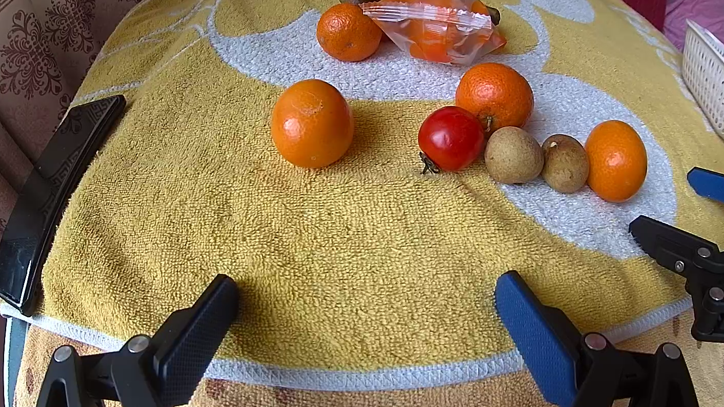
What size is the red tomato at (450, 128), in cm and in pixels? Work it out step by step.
True size: about 2.8 cm
Edges: (449, 106), (452, 170)
Size in the image = sqrt((452 - 449)^2 + (170 - 106)^2) = 64 px
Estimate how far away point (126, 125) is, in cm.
16.3
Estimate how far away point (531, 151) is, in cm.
12.3
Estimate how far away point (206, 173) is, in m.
0.138
